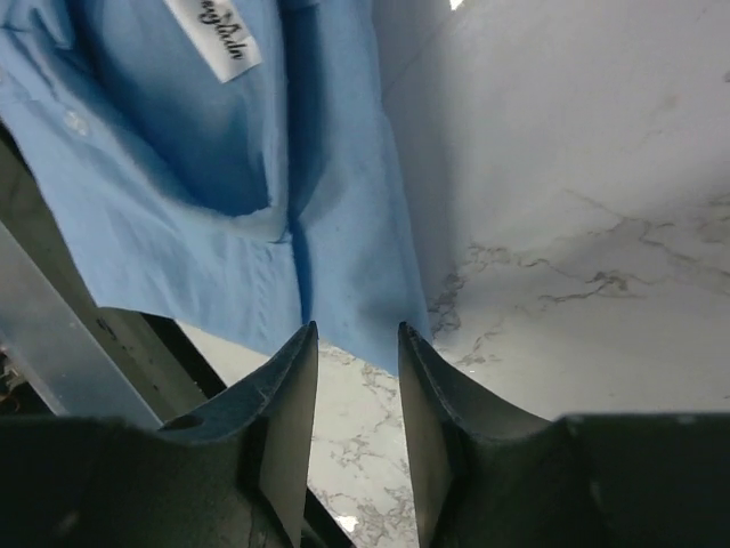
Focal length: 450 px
The axial distance from the jaws to the cloth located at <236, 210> is 5 centimetres.
Distance from the fingertips to the button located at <72, 119>: 15 centimetres.
In the photo, the cloth is found to the left of the gripper.
